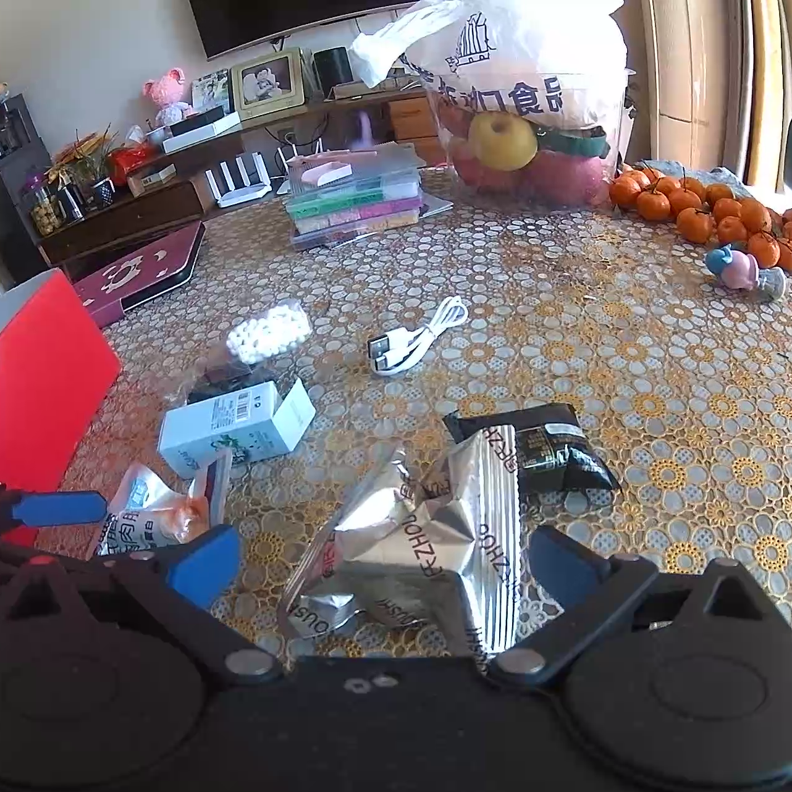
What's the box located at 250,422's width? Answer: approx. 3.9cm
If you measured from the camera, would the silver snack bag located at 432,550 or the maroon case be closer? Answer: the silver snack bag
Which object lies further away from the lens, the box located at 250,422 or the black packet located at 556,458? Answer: the box
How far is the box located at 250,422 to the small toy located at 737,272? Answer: approx. 35.3cm
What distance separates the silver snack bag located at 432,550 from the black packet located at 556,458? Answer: approx. 6.9cm
